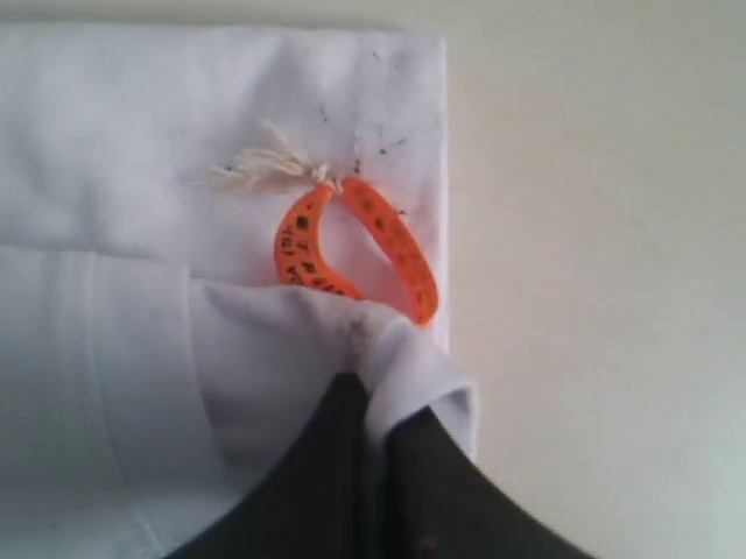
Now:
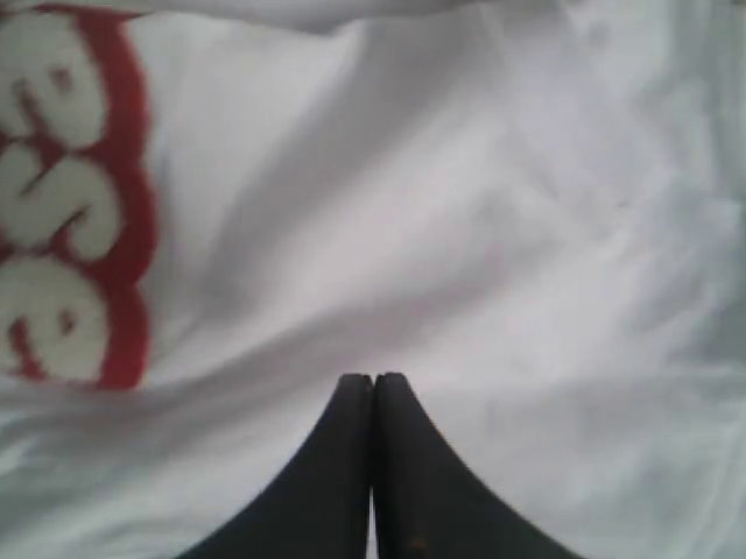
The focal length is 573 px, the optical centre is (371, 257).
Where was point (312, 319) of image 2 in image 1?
out of view
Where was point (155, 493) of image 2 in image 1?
out of view
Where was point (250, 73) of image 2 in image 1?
out of view
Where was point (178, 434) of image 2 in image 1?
out of view
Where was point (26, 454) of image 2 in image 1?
out of view
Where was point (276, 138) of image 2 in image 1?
out of view
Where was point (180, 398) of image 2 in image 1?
out of view
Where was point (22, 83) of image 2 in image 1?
out of view
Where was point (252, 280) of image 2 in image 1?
out of view
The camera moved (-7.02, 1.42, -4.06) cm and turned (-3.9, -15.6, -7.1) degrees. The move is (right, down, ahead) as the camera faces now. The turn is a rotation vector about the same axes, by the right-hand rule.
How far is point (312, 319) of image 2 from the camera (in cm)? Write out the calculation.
In image 1: out of view, so can't triangulate
Estimated depth ~ 19.9 cm
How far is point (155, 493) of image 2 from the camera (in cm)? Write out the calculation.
In image 1: out of view, so can't triangulate
Estimated depth ~ 20.9 cm
